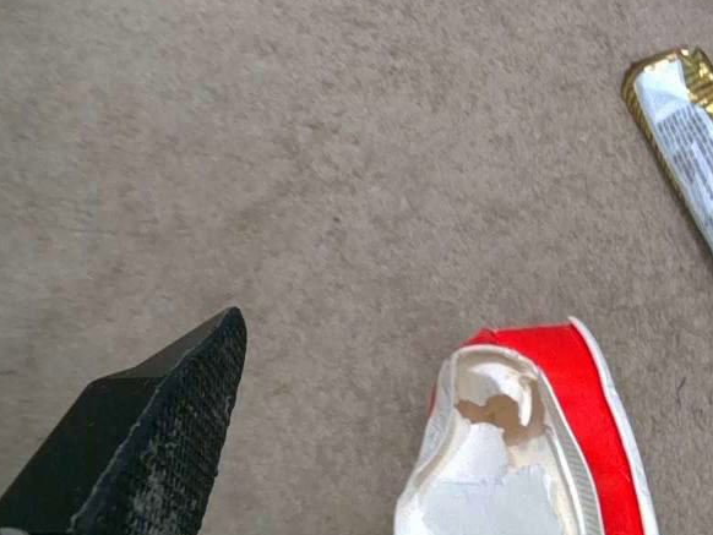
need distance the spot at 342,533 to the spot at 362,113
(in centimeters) 19.1 cm
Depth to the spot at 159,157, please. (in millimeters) 338 mm
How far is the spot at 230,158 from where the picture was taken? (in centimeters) 34.0 cm
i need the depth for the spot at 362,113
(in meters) 0.364 m
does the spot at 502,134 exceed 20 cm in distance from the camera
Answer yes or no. yes
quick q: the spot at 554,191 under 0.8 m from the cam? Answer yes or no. yes
